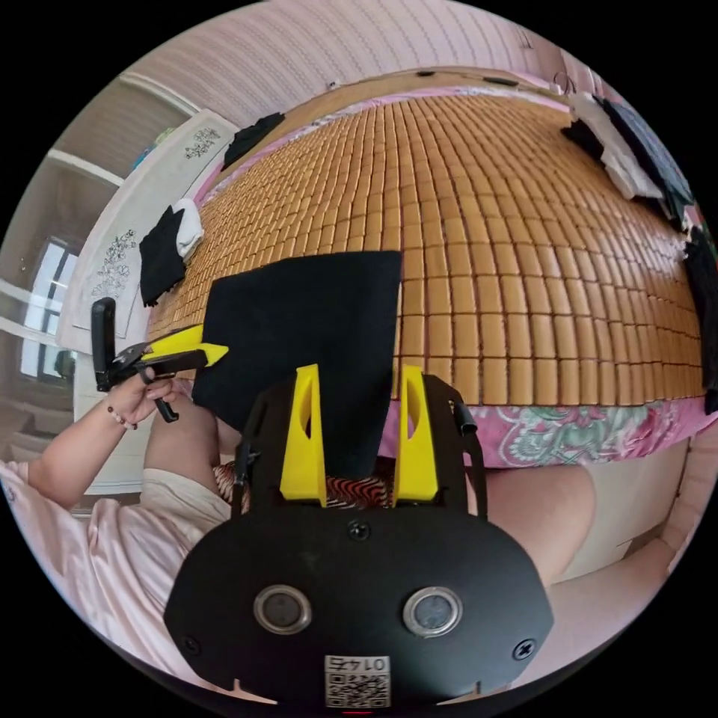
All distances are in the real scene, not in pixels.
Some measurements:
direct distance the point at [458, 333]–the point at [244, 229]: 21.8 inches
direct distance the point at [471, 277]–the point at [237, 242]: 20.8 inches
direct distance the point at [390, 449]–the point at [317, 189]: 19.3 inches
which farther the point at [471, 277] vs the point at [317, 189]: The point at [317, 189]
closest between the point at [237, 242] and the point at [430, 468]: The point at [430, 468]
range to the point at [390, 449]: 8.5 inches
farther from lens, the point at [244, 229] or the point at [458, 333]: The point at [244, 229]
